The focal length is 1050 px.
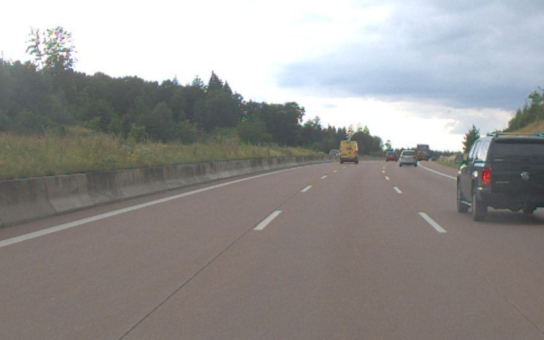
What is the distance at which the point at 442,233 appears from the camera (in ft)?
62.1

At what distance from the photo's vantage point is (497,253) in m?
15.5

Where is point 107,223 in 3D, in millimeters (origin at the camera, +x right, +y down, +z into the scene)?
(-3228, 1000, 21208)

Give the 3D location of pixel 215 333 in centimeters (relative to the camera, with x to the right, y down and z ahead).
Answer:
(-45, 127, 867)

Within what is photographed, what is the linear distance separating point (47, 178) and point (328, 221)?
20.5 feet

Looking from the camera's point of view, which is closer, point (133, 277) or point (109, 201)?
point (133, 277)

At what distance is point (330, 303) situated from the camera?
10363mm

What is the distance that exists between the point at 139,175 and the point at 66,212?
29.8ft

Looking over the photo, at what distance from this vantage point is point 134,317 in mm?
9541

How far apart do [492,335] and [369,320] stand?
121 cm

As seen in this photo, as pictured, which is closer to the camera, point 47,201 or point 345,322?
point 345,322

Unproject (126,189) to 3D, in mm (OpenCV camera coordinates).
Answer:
(-4144, 529, 30685)

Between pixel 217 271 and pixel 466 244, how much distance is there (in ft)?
17.6

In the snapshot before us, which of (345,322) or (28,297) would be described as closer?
(345,322)

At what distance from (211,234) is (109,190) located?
427 inches

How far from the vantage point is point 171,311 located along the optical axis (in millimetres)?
9865

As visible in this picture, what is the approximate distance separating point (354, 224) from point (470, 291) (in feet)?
32.7

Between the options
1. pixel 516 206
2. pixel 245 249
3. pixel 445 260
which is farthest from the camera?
pixel 516 206

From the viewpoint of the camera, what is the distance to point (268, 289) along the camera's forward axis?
11.4m

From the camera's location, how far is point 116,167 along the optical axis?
3061 cm

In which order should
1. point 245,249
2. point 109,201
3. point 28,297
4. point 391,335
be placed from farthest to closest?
point 109,201 > point 245,249 > point 28,297 > point 391,335

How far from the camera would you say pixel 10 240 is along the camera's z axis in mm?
17389

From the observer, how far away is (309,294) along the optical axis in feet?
36.4
